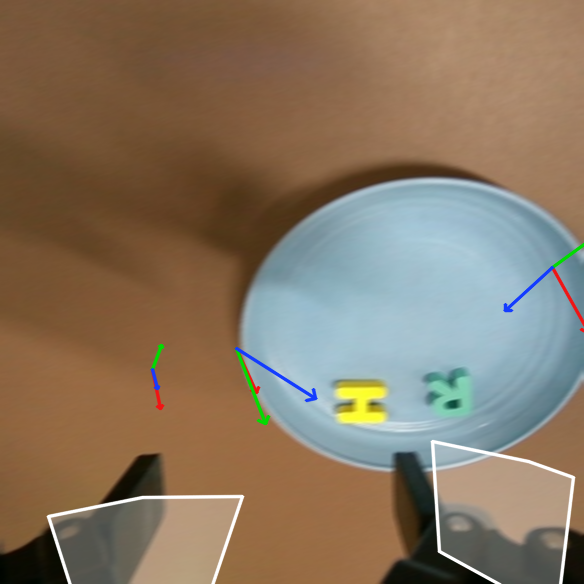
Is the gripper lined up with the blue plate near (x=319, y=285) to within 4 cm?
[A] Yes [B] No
B

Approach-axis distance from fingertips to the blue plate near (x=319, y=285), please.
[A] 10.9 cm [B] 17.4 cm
A

